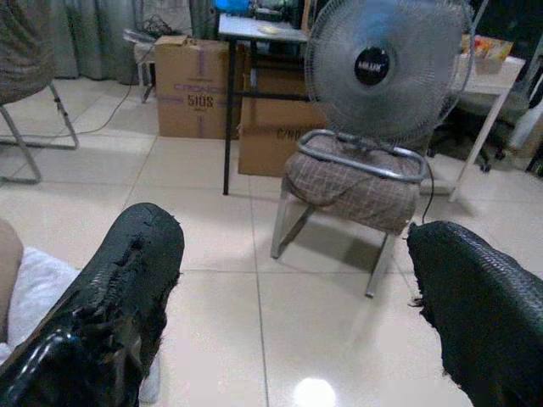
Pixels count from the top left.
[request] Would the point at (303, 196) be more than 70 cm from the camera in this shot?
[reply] yes
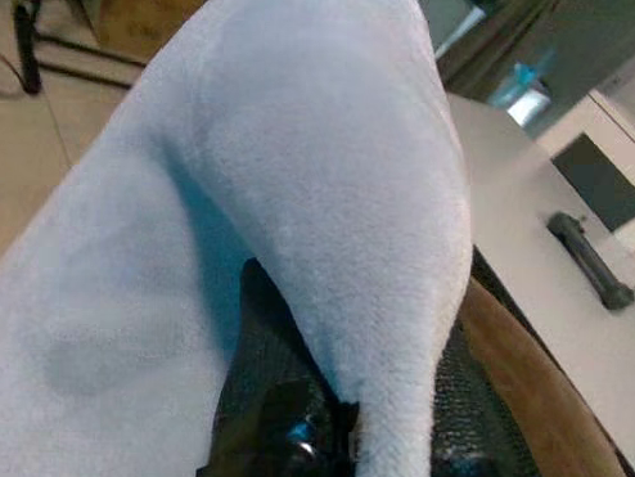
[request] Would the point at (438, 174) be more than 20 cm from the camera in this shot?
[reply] no
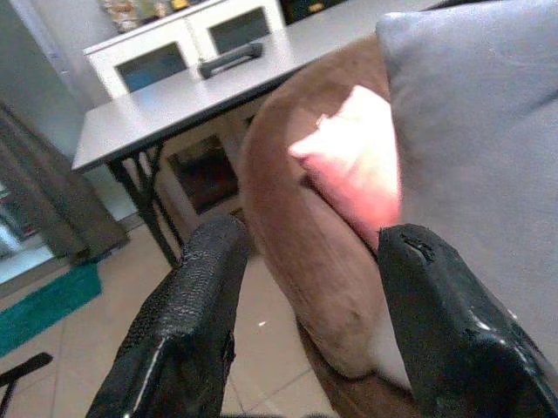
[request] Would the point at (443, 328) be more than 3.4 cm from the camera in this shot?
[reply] yes
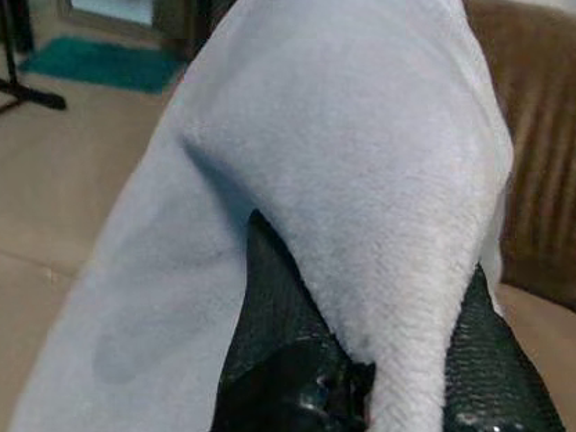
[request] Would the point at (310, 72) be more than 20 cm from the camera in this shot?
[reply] no
